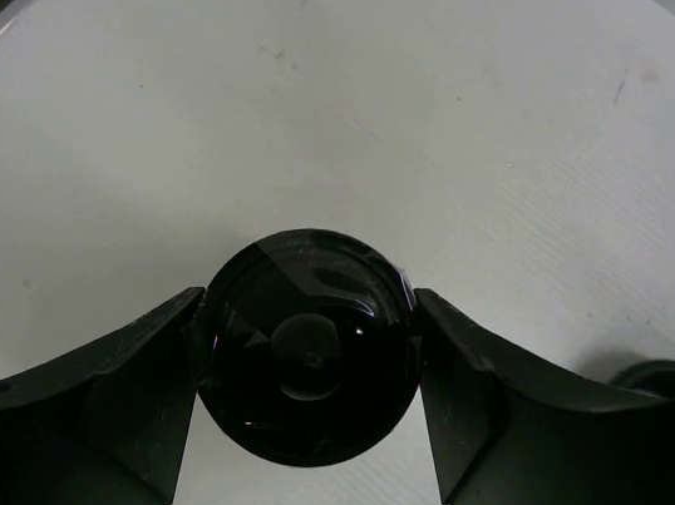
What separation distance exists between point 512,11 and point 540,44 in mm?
26

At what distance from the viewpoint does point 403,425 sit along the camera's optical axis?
0.247 metres

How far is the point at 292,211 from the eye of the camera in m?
0.258

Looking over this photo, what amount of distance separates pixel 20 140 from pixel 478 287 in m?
0.254

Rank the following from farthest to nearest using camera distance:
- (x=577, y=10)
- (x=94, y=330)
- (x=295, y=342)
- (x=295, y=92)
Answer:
(x=577, y=10) → (x=295, y=92) → (x=94, y=330) → (x=295, y=342)

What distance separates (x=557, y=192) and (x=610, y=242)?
40 mm

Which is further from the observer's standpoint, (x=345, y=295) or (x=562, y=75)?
(x=562, y=75)

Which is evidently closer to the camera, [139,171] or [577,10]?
[139,171]

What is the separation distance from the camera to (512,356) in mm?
92

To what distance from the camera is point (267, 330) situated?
0.127 m

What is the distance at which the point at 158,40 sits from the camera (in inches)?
10.46

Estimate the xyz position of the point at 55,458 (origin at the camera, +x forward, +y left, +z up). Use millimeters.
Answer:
(66, 39, -29)

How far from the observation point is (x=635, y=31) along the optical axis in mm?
297

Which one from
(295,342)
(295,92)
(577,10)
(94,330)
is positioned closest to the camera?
(295,342)

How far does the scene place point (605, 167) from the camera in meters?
0.280

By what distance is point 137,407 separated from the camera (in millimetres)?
94

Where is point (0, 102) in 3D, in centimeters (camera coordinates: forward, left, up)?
(25.2, 17.9, 8.0)

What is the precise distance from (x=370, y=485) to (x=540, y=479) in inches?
7.84

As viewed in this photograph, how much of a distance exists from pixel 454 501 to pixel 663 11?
33.3 cm

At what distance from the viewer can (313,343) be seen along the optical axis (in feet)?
0.414

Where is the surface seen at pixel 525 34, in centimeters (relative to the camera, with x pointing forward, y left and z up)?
(28.9, -11.1, 12.9)

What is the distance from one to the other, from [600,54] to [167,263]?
277 mm

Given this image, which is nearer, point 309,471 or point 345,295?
point 345,295
